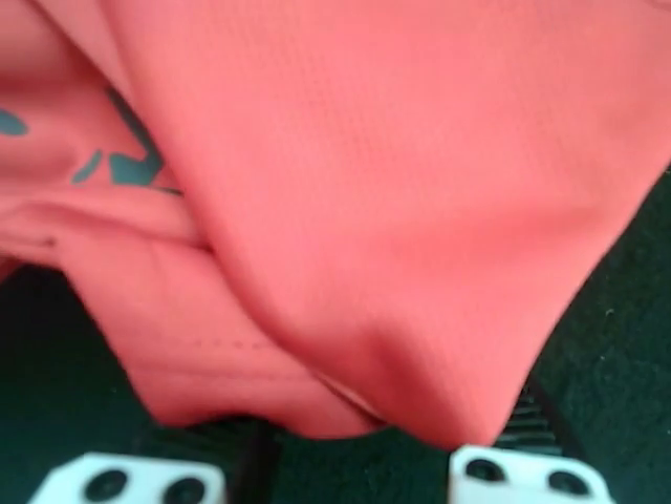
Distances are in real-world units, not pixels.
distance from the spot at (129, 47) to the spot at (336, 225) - 5.3cm.
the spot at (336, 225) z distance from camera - 9.3cm.
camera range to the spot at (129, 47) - 9.2cm.
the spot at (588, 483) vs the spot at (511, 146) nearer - The spot at (588, 483).
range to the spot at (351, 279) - 9.1cm.
